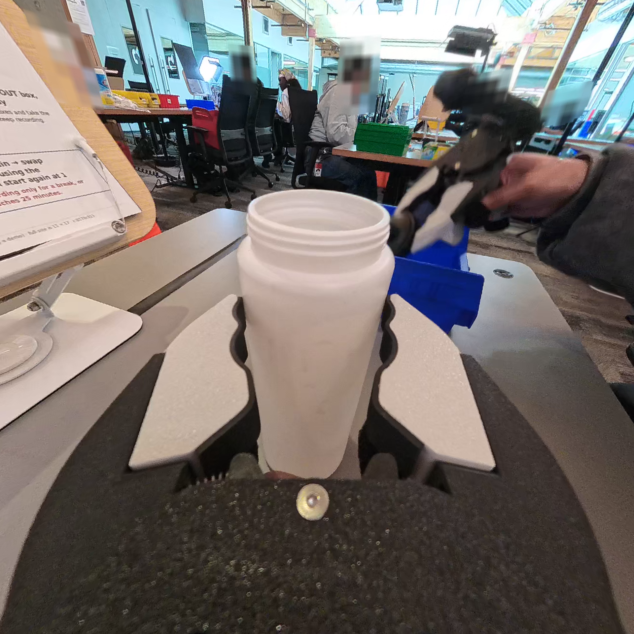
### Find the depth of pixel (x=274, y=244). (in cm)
9.4

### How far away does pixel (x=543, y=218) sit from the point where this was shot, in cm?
31.7

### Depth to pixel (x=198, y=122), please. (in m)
2.426

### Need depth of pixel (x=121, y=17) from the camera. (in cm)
409.3

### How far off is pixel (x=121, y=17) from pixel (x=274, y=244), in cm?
678.8

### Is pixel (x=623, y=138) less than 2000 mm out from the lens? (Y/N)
N

